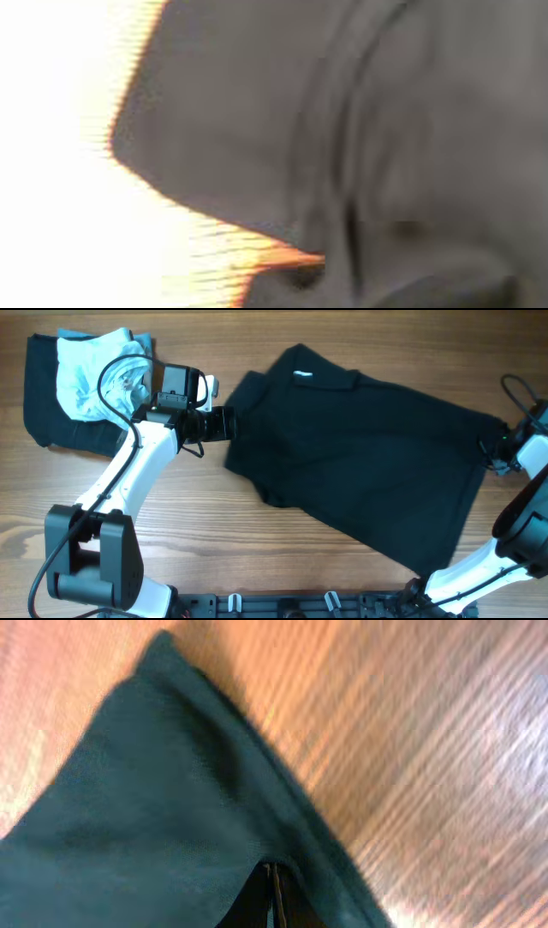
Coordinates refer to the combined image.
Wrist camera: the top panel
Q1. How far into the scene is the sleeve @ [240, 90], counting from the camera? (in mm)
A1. 189 millimetres

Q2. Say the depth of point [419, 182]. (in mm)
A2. 203 millimetres

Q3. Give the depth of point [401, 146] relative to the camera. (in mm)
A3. 201 millimetres

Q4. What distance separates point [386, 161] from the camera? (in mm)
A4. 200 millimetres

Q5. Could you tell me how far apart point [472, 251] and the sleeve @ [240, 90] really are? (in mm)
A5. 108 millimetres

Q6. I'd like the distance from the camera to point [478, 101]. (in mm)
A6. 211 millimetres

